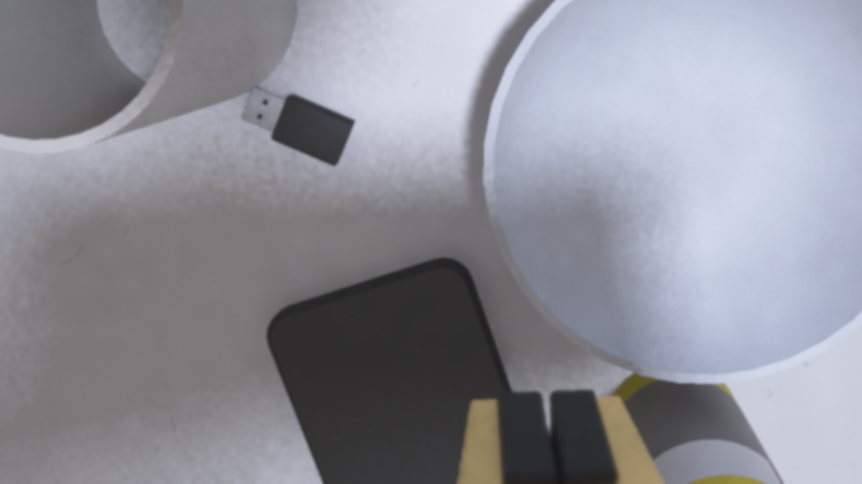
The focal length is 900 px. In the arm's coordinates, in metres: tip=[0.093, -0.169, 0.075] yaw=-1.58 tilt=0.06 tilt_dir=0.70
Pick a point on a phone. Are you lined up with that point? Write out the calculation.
Phone: at (388, 373)
Going straight down, the gripper lands at: (526, 215)
Gap right in the picture ≈ -0.049 m
Gap up in the picture ≈ -0.059 m
Picture right, in the arm's axes = (cos(yaw), sin(yaw)) = (cos(-1.58), sin(-1.58)) = (-0.009, -1.000)
Picture up, in the arm's axes = (-sin(yaw), cos(yaw)) = (1.000, -0.009)
Move = gap right × picture right + gap up × picture up = -0.049 × (-0.009, -1.000) + (-0.059) × (1.000, -0.009) = (-0.059, 0.050) m
Target = tip + move = (0.093, -0.169) + (-0.059, 0.050) = (0.034, -0.119) m
Distance to move = √((-0.059)² + 0.050²) = 0.077 m
Lined up (within 0.02 m)? 0.077 ≥ 0.02, so no
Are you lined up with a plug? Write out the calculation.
Plug: at (300, 123)
Going straight down, the gripper lands at: (526, 215)
Gap right in the picture ≈ -0.075 m
Gap up in the picture ≈ 0.029 m
Picture right, in the arm's axes = (cos(yaw), sin(yaw)) = (cos(-1.58), sin(-1.58)) = (-0.009, -1.000)
Picture up, in the arm's axes = (-sin(yaw), cos(yaw)) = (1.000, -0.009)
Move = gap right × picture right + gap up × picture up = -0.075 × (-0.009, -1.000) + 0.029 × (1.000, -0.009) = (0.030, 0.075) m
Target = tip + move = (0.093, -0.169) + (0.030, 0.075) = (0.123, -0.094) m
Distance to move = √(0.030² + 0.075²) = 0.081 m
Lined up (within 0.02 m)? 0.081 ≥ 0.02, so no
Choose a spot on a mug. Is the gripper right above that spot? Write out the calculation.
Mug: at (99, 1)
Going straight down, the gripper lands at: (526, 215)
Gap right in the picture ≈ -0.142 m
Gap up in the picture ≈ 0.072 m
Picture right, in the arm's axes = (cos(yaw), sin(yaw)) = (cos(-1.58), sin(-1.58)) = (-0.009, -1.000)
Picture up, in the arm's axes = (-sin(yaw), cos(yaw)) = (1.000, -0.009)
Move = gap right × picture right + gap up × picture up = -0.142 × (-0.009, -1.000) + 0.072 × (1.000, -0.009) = (0.073, 0.141) m
Target = tip + move = (0.093, -0.169) + (0.073, 0.141) = (0.166, -0.028) m
Distance to move = √(0.073² + 0.141²) = 0.159 m
Lined up (within 0.02 m)? 0.159 ≥ 0.02, so no
